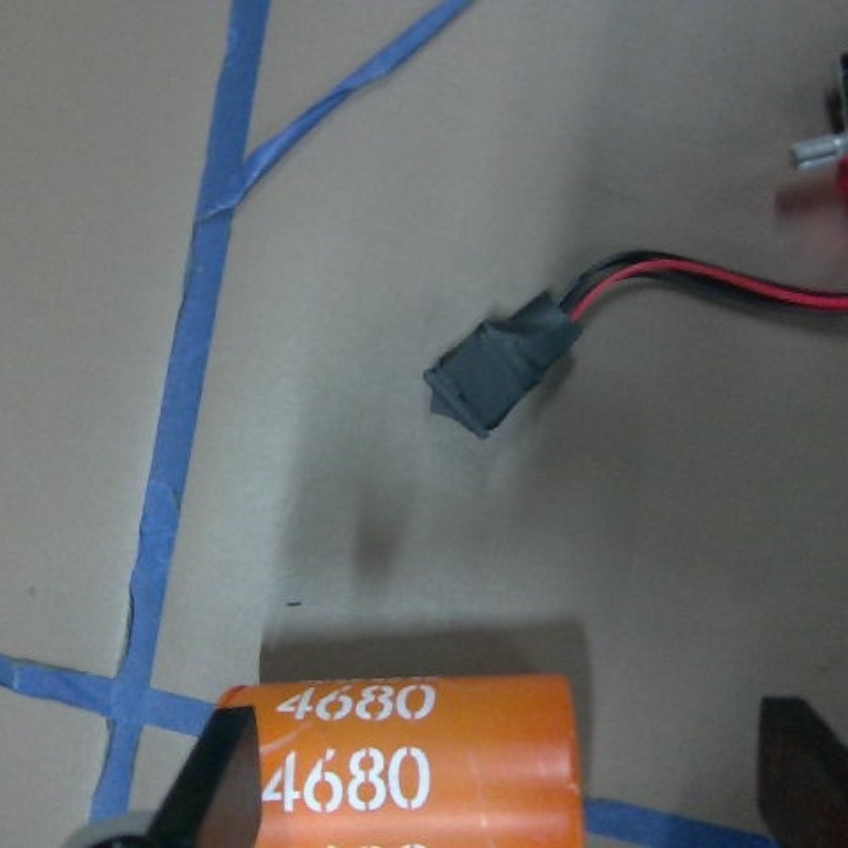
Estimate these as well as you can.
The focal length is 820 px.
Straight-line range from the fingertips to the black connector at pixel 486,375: 7.6 cm.
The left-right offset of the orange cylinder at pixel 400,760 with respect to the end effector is 2.0 cm to the left.
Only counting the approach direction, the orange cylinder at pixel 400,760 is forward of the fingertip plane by 0.9 cm.
